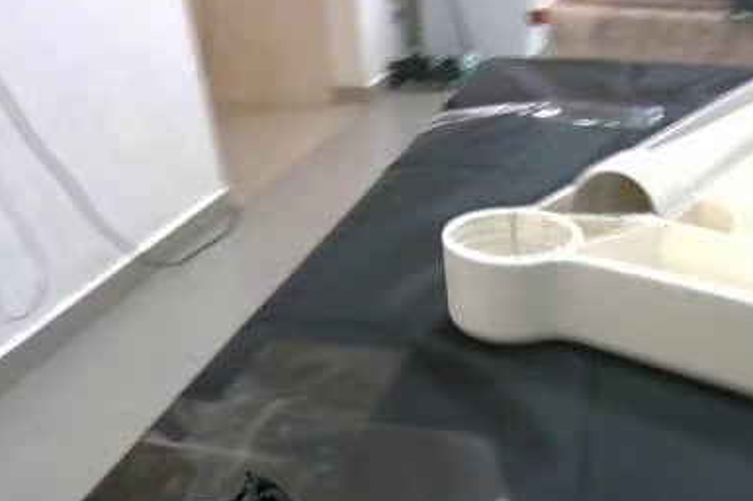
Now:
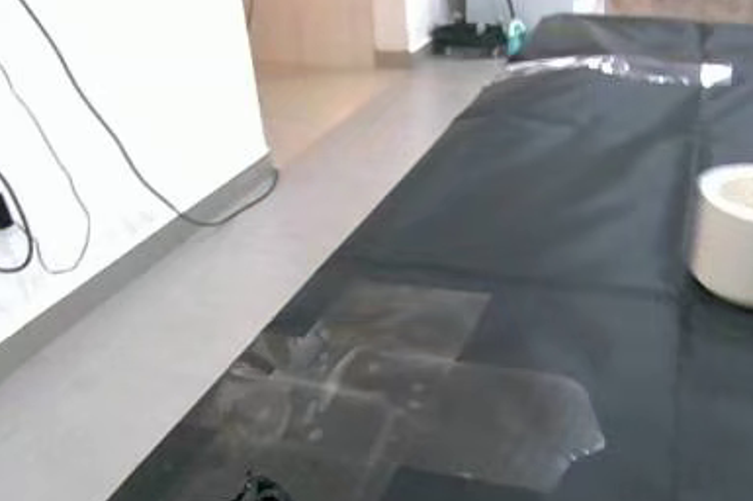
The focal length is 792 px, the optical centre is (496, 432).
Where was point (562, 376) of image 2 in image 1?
[469, 434]
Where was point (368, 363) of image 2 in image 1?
[280, 426]
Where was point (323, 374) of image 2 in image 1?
[234, 440]
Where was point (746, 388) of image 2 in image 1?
[650, 438]
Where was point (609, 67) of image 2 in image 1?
[539, 113]
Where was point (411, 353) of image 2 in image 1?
[324, 415]
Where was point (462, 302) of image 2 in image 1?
[377, 359]
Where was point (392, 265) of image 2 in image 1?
[311, 324]
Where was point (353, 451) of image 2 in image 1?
out of view
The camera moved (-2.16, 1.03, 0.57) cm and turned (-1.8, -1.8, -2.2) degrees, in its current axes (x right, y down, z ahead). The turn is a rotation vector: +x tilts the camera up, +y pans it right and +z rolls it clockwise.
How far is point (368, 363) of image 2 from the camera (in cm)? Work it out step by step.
Match in image 1: (280, 426)
Lens distortion: small
With the camera's turn undone = (280, 426) rotated by (1.8, 1.8, 2.2) degrees = (307, 393)
Parallax in x = 307 − 368 = -61 px
Pixels from centre = 307 − 496 = -189 px
Depth = (focal length × move right − pixels from centre × move ahead) / parallax = (792 × (-2.16) − (-189) × 0.57) / (-61) = (-1710.72 − (-107.73)) / (-61) = -1602.99 / (-61) = 26.3 cm
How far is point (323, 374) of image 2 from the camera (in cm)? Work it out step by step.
Match in image 1: (234, 440)
Lens distortion: small
With the camera's turn undone = (234, 440) rotated by (1.8, 1.8, 2.2) degrees = (262, 406)
Parallax in x = 262 − 323 = -61 px
Pixels from centre = 262 − 496 = -234 px
Depth = (focal length × move right − pixels from centre × move ahead) / parallax = (792 × (-2.16) − (-234) × 0.57) / (-61) = (-1710.72 − (-133.38)) / (-61) = -1577.34 / (-61) = 25.9 cm
